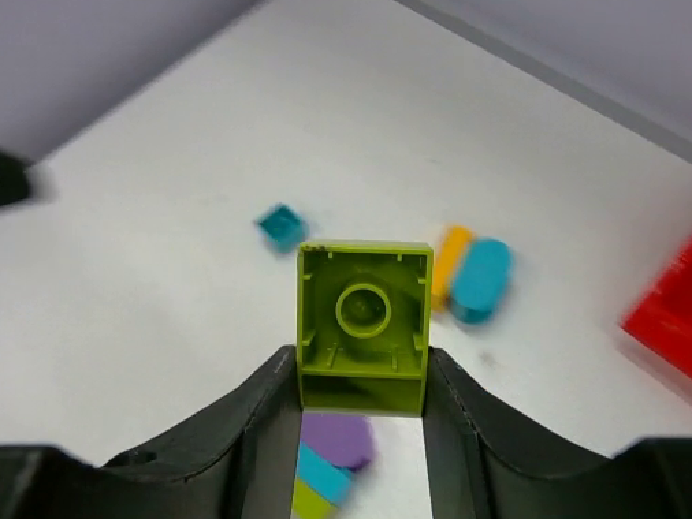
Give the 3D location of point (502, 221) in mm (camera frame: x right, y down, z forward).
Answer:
(135, -32, 461)

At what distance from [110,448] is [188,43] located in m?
0.489

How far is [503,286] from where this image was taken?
1.305 feet

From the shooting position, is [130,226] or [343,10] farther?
[343,10]

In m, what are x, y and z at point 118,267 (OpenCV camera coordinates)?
(-0.208, 0.007, 0.498)

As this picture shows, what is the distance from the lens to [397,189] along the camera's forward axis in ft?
1.620

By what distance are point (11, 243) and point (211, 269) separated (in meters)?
0.215

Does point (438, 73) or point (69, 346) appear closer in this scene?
point (69, 346)

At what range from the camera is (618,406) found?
0.372 metres

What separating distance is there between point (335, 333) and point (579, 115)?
458mm

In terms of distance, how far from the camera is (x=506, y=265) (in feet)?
1.331

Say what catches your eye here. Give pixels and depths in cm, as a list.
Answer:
- olive-green brick (361, 324): 12.8 cm

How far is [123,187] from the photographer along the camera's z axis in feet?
1.790

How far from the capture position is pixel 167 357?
1.459 ft

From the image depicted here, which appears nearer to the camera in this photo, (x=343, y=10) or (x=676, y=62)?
(x=676, y=62)

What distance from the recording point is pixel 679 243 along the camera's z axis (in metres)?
0.425

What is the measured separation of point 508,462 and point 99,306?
47.7 cm

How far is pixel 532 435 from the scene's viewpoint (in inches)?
3.25
